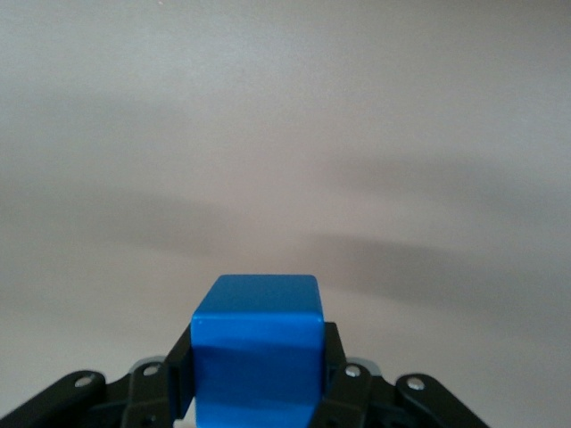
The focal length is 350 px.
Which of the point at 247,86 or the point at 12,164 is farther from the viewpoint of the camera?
the point at 12,164

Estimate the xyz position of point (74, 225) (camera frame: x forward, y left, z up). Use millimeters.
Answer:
(356, 221, -10)

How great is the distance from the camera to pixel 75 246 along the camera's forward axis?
363mm

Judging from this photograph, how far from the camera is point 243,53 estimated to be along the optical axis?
283 mm

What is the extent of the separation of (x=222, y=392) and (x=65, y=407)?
0.05m

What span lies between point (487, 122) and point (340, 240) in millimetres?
154

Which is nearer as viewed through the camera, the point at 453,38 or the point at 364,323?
the point at 453,38

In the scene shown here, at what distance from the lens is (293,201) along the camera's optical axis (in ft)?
1.03

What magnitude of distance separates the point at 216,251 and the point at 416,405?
0.27 meters

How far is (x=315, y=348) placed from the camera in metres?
0.13

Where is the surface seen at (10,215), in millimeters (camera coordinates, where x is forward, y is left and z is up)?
(363, 295, 0)

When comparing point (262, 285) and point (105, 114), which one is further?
point (105, 114)

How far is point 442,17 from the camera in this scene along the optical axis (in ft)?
0.84

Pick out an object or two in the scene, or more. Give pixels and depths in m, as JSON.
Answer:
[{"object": "block", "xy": [257, 343], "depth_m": 0.129}]

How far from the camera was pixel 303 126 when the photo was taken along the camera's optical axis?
0.29 metres

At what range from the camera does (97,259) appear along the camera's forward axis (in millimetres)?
364

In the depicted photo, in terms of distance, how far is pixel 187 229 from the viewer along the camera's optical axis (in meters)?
0.34

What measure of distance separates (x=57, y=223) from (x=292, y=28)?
30.3cm
